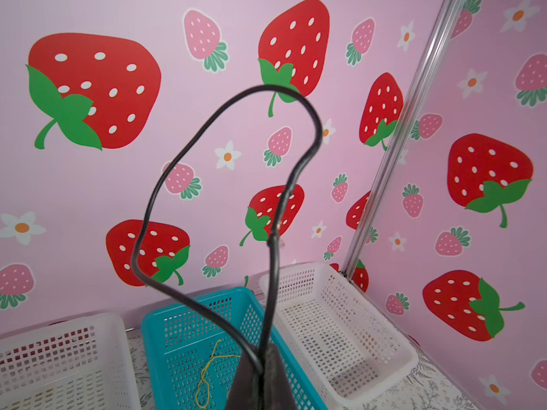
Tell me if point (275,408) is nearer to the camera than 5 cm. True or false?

false

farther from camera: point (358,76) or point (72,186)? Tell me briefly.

Probably point (358,76).

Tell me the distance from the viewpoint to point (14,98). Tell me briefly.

I'd say 36.4 cm.

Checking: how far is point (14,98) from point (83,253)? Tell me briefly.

Roughly 27.5 cm in a straight line.

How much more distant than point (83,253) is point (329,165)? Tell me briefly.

Close to 24.5 cm.

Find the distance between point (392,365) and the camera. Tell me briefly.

About 64.6 cm.

